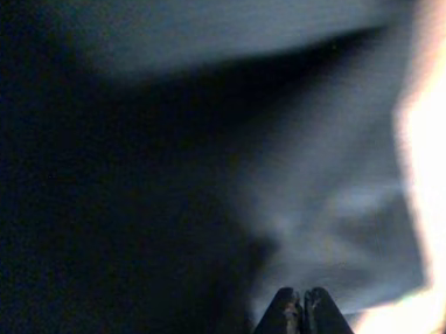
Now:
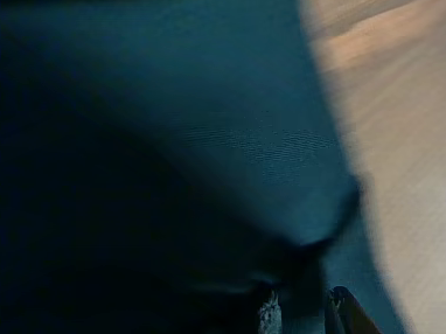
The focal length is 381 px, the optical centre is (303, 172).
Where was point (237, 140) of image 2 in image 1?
out of view
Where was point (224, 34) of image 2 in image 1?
out of view
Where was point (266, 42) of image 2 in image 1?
out of view
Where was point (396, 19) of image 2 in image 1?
out of view
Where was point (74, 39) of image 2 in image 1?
out of view
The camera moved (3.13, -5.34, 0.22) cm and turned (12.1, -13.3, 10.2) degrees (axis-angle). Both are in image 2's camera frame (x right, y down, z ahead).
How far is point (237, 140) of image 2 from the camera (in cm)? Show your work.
In image 1: out of view, so can't triangulate
Depth ≈ 12.3 cm
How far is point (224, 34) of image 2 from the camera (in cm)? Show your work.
In image 1: out of view, so can't triangulate
Depth ≈ 12.1 cm
